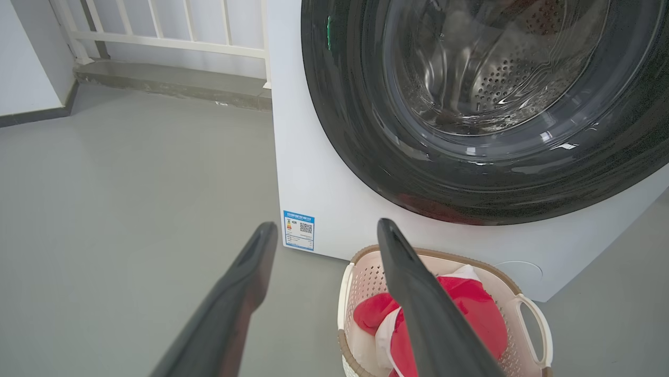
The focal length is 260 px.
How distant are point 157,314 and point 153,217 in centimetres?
26.0

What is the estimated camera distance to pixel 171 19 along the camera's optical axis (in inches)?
35.80

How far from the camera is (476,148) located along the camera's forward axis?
0.357 metres

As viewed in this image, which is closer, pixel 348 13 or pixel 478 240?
pixel 348 13

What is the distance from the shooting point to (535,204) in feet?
1.073

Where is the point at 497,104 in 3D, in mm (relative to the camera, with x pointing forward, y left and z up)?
(332, -215, 111)

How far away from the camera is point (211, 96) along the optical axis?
3.405ft

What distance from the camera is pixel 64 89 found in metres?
0.938

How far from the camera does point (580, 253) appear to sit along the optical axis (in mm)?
411

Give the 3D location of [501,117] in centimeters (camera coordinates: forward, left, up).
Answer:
(33.9, -22.4, 9.5)

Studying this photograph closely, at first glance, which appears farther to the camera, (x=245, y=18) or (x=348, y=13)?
(x=245, y=18)

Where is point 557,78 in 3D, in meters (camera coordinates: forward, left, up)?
(0.296, -0.268, 0.133)

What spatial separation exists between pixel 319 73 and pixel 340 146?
0.320 ft

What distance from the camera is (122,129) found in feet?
3.002

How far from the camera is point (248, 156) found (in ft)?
2.755

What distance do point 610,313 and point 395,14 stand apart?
0.711 m

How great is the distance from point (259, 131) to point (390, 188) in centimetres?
72.9

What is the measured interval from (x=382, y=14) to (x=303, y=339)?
0.493 metres

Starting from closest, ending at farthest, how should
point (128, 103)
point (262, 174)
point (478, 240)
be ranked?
point (478, 240), point (262, 174), point (128, 103)

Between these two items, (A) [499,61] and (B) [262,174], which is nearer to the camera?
(A) [499,61]

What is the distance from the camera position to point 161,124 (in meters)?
0.945

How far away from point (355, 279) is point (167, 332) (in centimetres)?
32.9

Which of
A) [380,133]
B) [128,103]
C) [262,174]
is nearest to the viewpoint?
[380,133]
